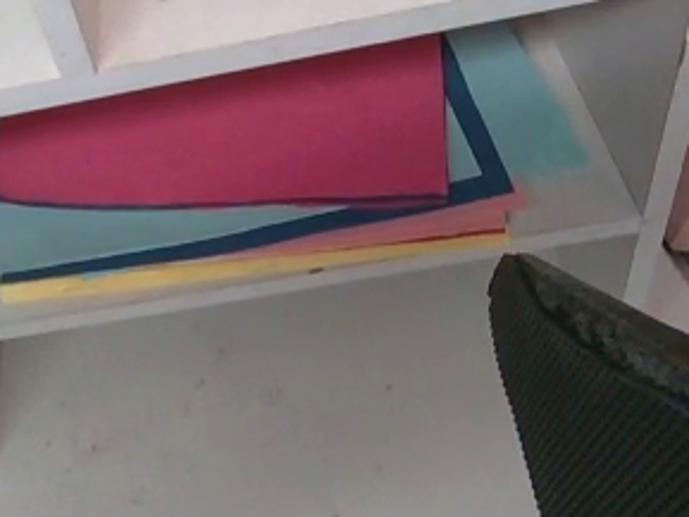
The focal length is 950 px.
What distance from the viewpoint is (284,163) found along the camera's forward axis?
0.40 metres

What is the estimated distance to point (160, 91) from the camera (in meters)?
0.43

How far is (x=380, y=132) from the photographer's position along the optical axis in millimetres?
407

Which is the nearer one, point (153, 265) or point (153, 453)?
point (153, 265)

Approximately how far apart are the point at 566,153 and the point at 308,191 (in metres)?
0.11

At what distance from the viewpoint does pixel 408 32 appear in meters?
0.29

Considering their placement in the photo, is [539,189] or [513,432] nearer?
[539,189]

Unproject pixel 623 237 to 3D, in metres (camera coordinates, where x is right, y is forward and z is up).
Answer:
(0.114, 0.412, 0.010)

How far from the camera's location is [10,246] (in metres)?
0.39

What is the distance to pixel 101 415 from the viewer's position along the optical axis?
1.610ft

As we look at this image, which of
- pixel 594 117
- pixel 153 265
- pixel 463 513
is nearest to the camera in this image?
pixel 153 265

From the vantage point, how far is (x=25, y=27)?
0.29 m

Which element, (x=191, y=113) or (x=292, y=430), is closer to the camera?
(x=191, y=113)

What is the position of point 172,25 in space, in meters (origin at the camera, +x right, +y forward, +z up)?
(-0.054, 0.289, 0.074)

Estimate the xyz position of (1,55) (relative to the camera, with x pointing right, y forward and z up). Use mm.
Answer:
(-110, 287, 65)

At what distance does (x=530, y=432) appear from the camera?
0.14 m

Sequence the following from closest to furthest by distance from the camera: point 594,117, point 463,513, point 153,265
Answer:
1. point 153,265
2. point 594,117
3. point 463,513

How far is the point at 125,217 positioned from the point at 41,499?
0.543 ft

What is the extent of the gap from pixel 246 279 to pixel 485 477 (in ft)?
0.52

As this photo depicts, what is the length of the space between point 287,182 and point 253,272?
4.2cm

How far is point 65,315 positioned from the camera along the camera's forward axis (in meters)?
0.38

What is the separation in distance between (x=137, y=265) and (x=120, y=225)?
0.88 inches

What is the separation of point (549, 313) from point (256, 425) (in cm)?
36.4
